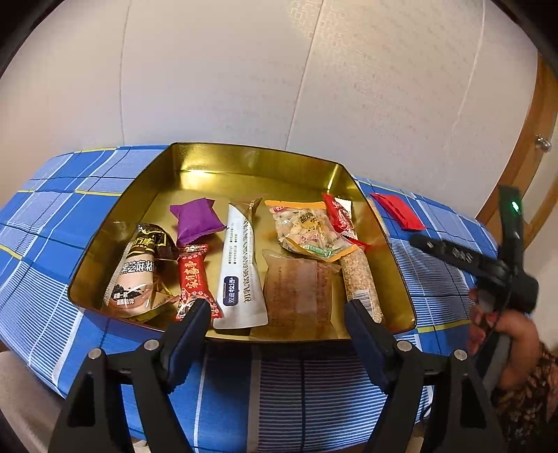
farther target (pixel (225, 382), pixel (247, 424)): pixel (225, 382)
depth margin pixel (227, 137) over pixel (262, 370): 26.1 cm
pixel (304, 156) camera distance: 31.4 cm
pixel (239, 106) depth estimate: 35.8 cm
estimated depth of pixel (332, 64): 29.2 cm
